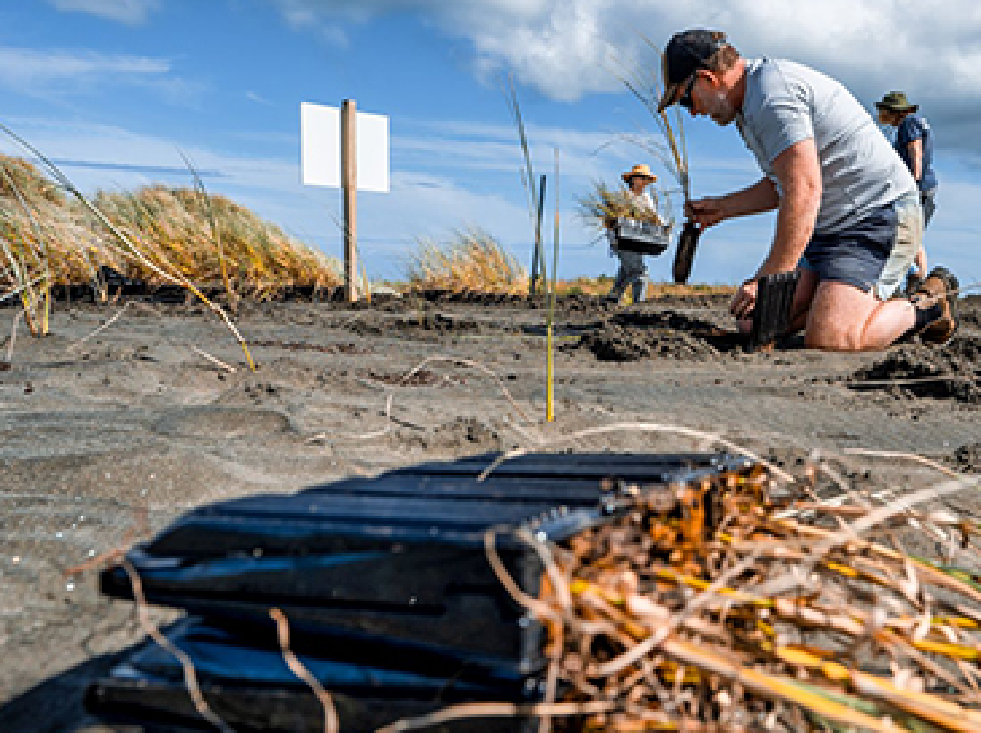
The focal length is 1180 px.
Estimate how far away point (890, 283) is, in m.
4.752
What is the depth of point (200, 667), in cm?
195.0
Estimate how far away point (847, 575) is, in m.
2.004
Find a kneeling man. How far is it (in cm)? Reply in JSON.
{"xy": [815, 197], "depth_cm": 437.2}
